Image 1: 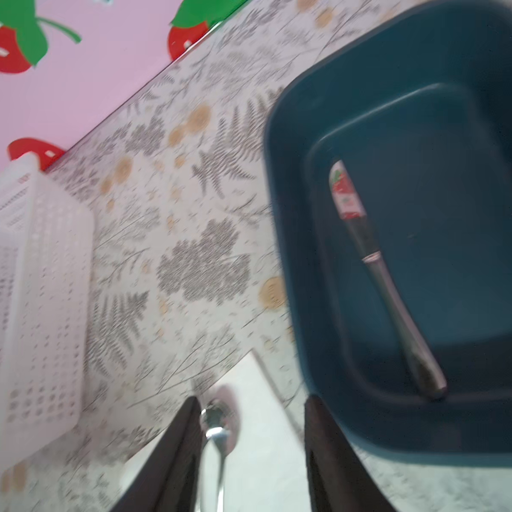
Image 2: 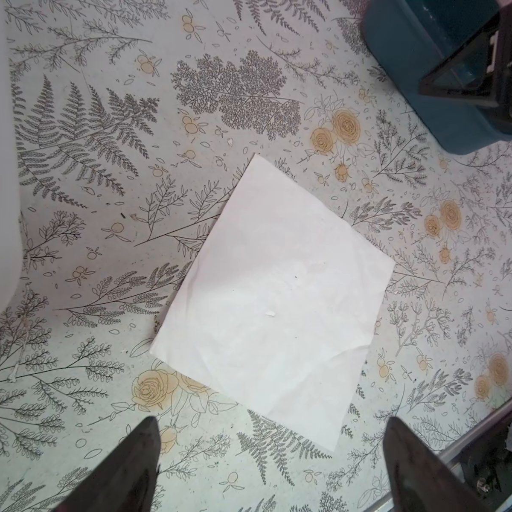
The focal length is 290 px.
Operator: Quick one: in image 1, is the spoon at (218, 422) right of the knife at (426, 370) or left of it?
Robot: left
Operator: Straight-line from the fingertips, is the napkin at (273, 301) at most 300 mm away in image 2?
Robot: Yes
